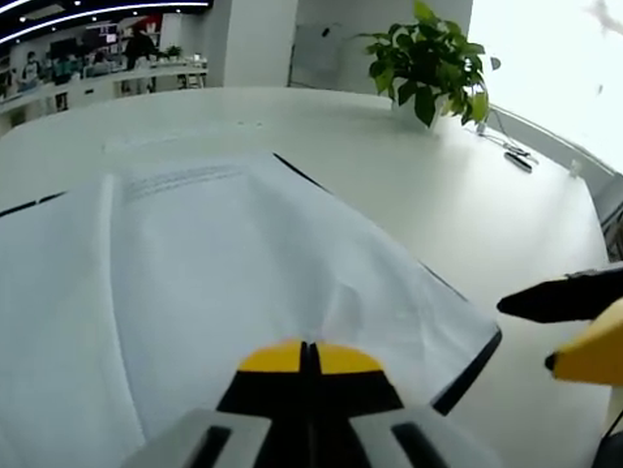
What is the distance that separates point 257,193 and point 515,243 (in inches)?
11.17

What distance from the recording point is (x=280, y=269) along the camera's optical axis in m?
0.159

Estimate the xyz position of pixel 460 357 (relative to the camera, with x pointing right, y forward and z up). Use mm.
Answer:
(78, 119, -66)

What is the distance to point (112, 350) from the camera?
0.316ft

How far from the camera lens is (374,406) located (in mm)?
64

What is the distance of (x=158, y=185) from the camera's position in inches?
8.49

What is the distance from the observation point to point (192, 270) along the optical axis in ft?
0.481

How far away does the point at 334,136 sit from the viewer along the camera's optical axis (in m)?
0.450

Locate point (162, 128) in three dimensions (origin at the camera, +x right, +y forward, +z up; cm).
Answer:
(-25.7, 39.6, 17.8)

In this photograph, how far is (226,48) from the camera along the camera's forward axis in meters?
2.081

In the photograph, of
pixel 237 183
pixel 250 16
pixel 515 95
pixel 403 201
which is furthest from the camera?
pixel 250 16

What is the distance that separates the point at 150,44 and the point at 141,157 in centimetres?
430.1

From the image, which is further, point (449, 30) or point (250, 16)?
point (250, 16)

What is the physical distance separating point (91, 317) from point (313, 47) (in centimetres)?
361.1

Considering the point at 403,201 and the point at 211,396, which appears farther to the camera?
the point at 403,201

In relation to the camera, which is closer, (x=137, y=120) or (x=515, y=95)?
(x=137, y=120)

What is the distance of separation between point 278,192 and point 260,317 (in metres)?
0.128

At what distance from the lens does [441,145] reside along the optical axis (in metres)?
0.561

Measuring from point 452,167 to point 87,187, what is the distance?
1.745 feet

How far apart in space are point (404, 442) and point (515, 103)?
2.407 meters

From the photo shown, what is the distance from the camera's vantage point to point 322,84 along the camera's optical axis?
2.932 meters

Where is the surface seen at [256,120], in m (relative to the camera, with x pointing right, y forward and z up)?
(-0.104, 0.476, 0.212)

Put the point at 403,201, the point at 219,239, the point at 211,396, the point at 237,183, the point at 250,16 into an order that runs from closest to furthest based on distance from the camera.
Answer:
the point at 211,396, the point at 219,239, the point at 237,183, the point at 403,201, the point at 250,16
